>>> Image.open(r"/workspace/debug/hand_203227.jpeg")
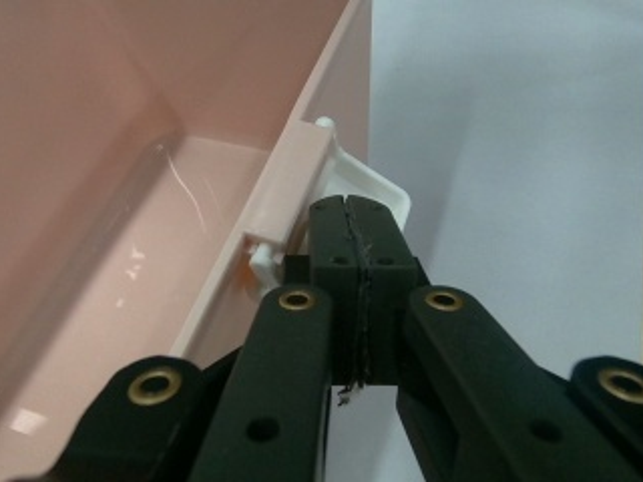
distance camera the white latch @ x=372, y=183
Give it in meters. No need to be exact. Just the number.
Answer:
0.11
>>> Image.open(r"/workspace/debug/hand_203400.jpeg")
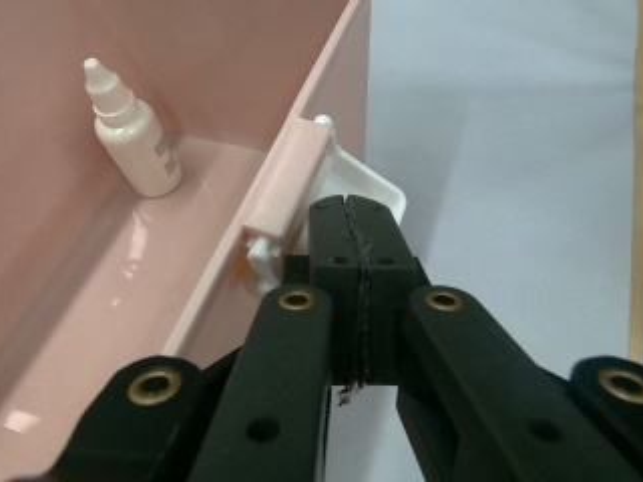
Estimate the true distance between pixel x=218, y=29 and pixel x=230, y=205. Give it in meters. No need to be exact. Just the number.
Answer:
0.09
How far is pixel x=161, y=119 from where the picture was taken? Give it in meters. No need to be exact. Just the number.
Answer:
0.27
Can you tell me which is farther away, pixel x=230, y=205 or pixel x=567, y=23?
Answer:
pixel x=567, y=23
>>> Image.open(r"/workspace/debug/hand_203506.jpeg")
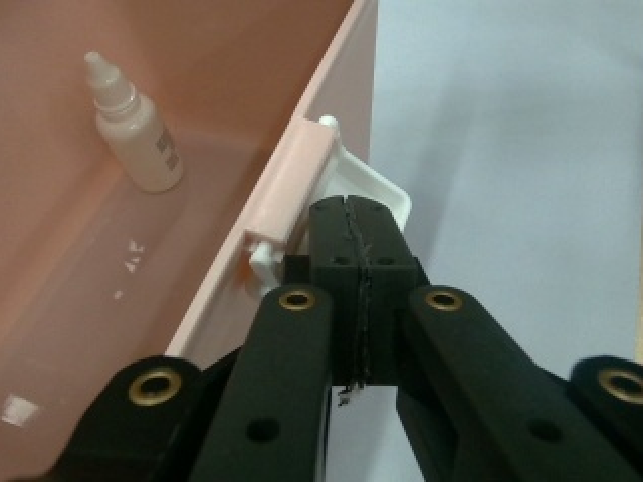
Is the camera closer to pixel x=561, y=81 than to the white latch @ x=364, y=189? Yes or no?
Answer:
no
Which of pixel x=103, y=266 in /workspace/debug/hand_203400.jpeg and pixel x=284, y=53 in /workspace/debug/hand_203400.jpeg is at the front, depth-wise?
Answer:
pixel x=284, y=53 in /workspace/debug/hand_203400.jpeg
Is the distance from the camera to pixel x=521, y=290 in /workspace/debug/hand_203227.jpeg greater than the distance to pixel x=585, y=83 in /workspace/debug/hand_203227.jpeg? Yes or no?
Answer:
no
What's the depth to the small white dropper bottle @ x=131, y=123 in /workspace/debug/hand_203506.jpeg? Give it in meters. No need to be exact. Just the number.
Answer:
0.21
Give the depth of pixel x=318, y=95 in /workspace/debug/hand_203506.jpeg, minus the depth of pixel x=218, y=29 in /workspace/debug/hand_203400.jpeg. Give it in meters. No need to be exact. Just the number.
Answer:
-0.09
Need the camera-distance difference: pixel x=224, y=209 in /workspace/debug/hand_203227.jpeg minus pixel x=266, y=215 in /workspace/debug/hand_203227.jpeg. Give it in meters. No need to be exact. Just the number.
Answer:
0.17
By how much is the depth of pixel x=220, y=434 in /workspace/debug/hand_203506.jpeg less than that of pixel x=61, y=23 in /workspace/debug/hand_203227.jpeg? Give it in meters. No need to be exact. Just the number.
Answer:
0.16
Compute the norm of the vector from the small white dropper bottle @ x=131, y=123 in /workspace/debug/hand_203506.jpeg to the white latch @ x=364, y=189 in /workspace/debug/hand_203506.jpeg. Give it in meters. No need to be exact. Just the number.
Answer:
0.14
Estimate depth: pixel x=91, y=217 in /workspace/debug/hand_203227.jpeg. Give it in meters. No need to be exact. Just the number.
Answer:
0.25
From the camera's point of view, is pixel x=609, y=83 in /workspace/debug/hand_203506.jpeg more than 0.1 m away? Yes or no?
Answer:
yes
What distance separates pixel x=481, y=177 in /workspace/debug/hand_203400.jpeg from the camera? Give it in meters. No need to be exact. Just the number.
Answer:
0.25
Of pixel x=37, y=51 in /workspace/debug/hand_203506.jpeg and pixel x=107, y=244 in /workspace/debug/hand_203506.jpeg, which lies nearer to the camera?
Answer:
pixel x=37, y=51 in /workspace/debug/hand_203506.jpeg
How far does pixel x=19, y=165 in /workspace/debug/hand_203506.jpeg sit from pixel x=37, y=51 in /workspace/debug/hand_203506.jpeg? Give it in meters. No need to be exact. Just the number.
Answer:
0.05
